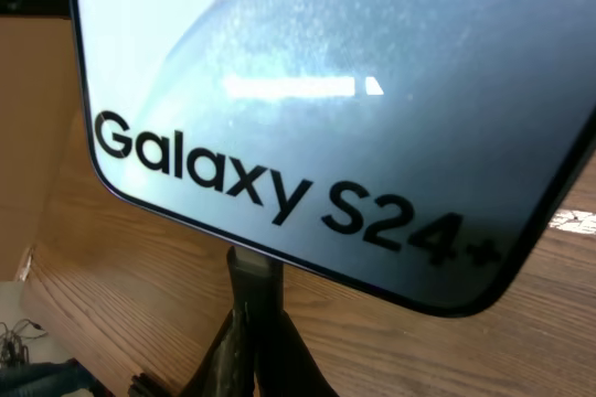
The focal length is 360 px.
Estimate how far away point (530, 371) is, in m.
0.294
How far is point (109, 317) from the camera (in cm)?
58.4
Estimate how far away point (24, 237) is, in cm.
72.9
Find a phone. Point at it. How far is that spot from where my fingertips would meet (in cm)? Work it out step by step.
Where the fingertips would meet: pixel (267, 328), depth ≈ 9.5 cm
Phone: pixel (363, 133), depth ≈ 4.4 cm
Forward = object depth - fingertip depth = 4.4 - 9.5 = -5.1 cm
Right of the fingertips ≈ 1.2 cm
Down from the fingertips ≈ -4.3 cm
Total distance = √(forward² + right² + down²) = √((-5.1)² + 1.2² + (-4.3)²) = 6.8 cm
